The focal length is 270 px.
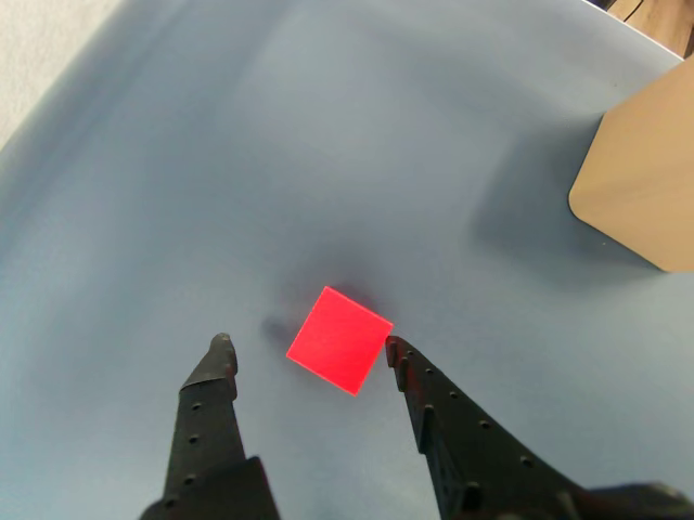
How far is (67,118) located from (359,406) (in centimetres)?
24.5

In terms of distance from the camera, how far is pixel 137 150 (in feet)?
0.532

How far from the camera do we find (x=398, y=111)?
17.4cm

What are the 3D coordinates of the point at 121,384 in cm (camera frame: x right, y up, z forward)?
(-11.9, -6.8, 14.6)

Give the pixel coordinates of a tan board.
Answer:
(645, 180)

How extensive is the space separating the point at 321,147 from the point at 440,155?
0.077 metres

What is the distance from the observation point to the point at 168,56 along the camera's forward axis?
6.65 inches

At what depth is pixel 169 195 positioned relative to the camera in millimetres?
161

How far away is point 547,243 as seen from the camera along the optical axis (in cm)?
16.9

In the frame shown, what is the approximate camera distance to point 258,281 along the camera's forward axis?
0.157 m

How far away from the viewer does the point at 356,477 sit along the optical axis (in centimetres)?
14.6

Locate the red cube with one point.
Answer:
(338, 339)

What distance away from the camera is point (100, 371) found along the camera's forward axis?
146 millimetres

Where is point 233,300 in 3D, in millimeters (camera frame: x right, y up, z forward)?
(-61, -24, 155)

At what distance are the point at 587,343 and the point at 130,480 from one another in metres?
0.272

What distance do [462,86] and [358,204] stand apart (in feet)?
0.356
